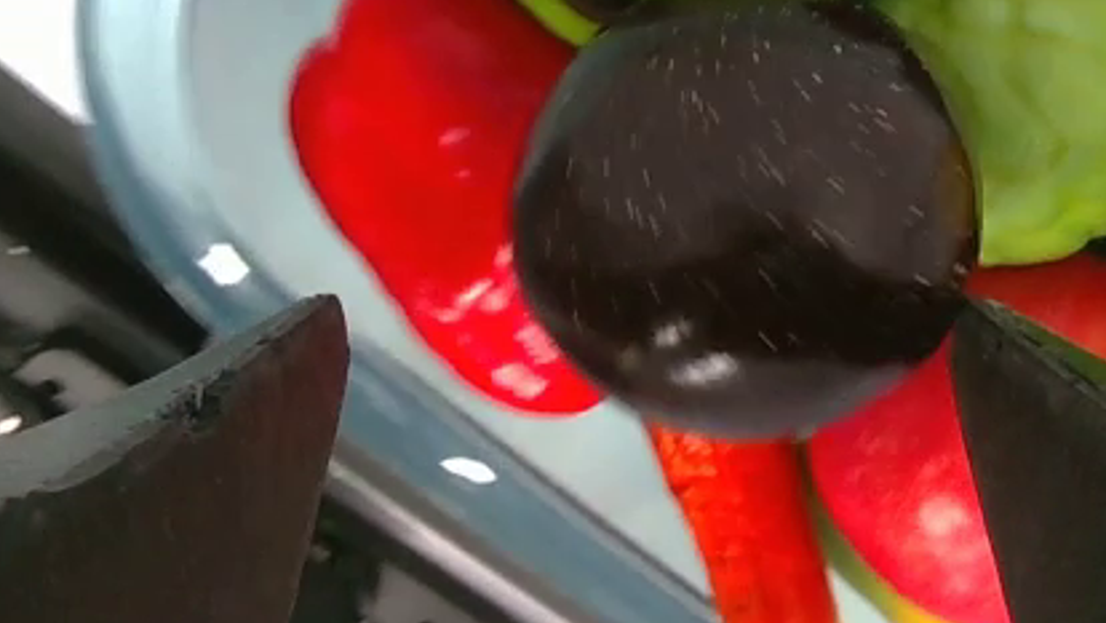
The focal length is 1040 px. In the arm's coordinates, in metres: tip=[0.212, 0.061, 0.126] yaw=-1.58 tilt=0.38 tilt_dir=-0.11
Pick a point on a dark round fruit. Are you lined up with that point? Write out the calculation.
Dark round fruit: at (744, 217)
Spot straight below the gripper: (634, 299)
Gap right in the image ≈ 0.013 m
Gap up in the image ≈ 0.023 m
Image right, in the arm's axes = (cos(yaw), sin(yaw)) = (cos(-1.58), sin(-1.58)) = (-0.009, -1.000)
Image up, in the arm's axes = (-sin(yaw), cos(yaw)) = (1.000, -0.009)
Move = gap right · image right + gap up · image up = 0.013 · (-0.009, -1.000) + 0.023 · (1.000, -0.009) = (0.023, -0.013) m
New position = tip + move = (0.212, 0.061) + (0.023, -0.013) = (0.235, 0.048) m
Length of the move = √(0.023² + (-0.013)²) = 0.026 m
Lined up (within 0.02 m)? 0.026 ≥ 0.02, so no
